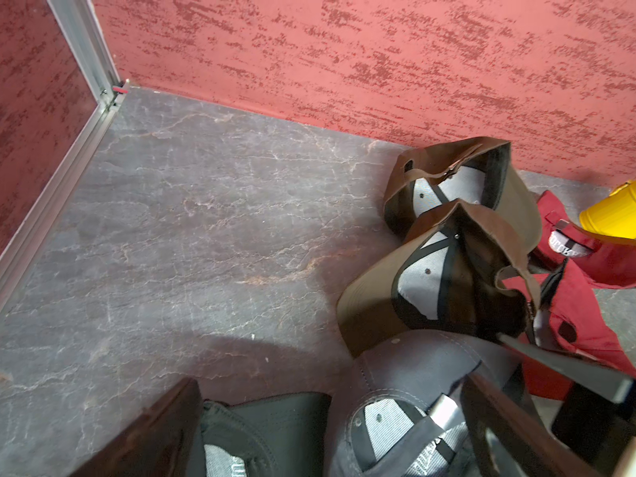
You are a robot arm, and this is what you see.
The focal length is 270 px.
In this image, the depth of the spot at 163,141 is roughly 42.2cm.
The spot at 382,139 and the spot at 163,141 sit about 40.0cm from each other.
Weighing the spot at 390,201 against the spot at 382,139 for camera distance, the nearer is the spot at 390,201.
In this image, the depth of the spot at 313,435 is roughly 24.6cm.
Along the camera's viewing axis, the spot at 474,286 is 37.6cm out.
